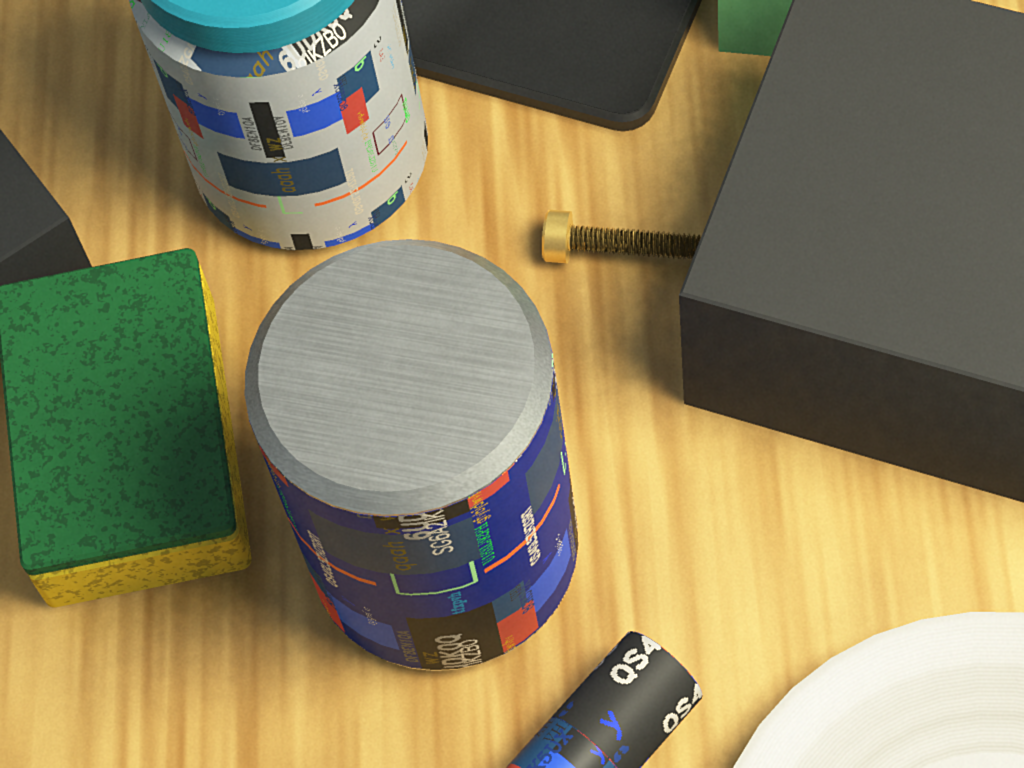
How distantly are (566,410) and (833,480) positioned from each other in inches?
3.06

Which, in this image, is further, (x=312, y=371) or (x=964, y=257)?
(x=964, y=257)

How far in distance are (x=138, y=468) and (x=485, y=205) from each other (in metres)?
0.136

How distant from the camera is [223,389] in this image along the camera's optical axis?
0.698 m

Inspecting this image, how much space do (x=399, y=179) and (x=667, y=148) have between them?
82mm

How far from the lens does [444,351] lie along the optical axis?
584 millimetres

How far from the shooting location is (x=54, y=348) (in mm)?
686

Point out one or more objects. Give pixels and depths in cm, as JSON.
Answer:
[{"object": "bolt", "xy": [609, 240], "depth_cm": 71.0}]

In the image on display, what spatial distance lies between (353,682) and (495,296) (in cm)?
13.2

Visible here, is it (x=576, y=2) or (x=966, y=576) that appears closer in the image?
(x=966, y=576)

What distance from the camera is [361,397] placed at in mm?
580

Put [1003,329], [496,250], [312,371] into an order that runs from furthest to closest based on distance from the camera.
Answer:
[496,250], [1003,329], [312,371]

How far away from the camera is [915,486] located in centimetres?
67.8

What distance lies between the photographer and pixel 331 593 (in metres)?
0.638

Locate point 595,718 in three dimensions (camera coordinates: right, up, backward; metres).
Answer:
(0.021, -0.085, -0.627)

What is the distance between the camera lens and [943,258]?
25.06 inches

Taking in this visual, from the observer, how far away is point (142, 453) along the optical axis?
66.9cm

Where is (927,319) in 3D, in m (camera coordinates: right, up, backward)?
(0.106, 0.016, -0.629)
